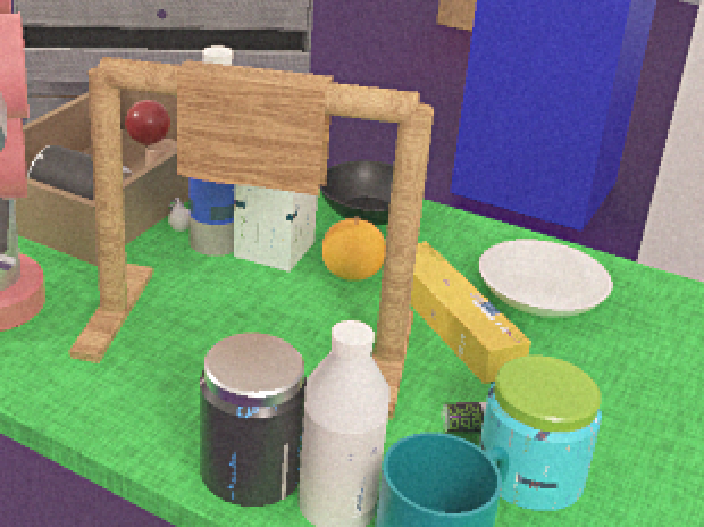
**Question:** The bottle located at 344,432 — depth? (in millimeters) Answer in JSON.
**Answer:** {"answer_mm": 772}

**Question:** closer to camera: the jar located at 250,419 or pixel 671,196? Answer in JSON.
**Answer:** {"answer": "jar located at 250,419"}

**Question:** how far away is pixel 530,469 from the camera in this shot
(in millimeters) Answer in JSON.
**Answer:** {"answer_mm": 841}

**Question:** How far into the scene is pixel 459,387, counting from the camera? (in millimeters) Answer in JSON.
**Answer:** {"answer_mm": 992}

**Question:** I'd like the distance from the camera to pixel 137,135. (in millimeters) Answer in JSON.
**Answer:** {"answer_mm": 1263}

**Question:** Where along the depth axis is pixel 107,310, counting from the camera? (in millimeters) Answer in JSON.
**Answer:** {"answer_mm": 1018}

